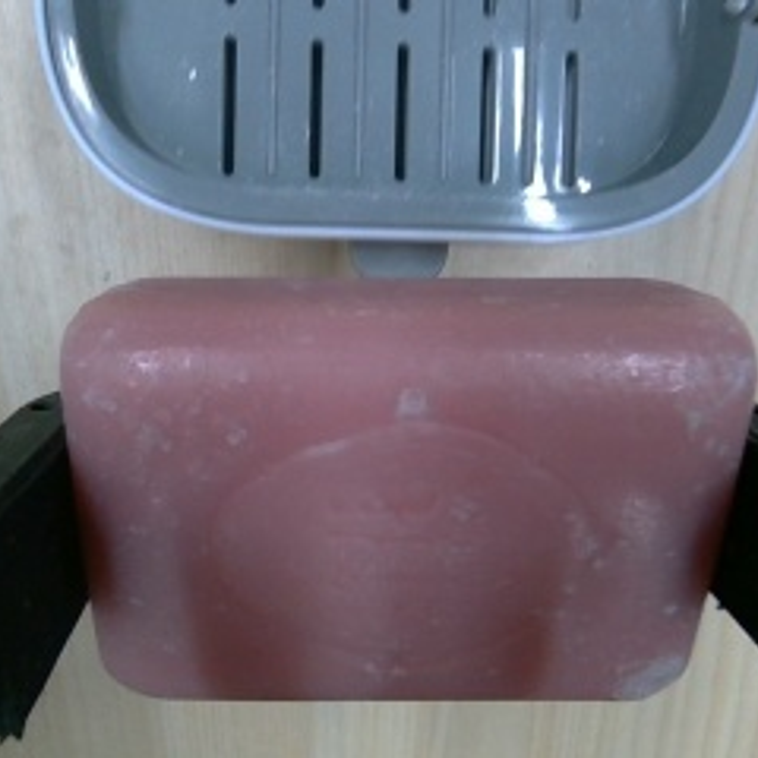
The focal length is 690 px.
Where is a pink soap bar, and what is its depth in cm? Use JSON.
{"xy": [402, 469], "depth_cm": 6.8}
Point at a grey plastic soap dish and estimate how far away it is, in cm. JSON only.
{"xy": [352, 118], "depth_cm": 12.9}
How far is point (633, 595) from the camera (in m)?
0.074
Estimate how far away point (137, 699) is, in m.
0.226
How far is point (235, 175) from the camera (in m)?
0.128
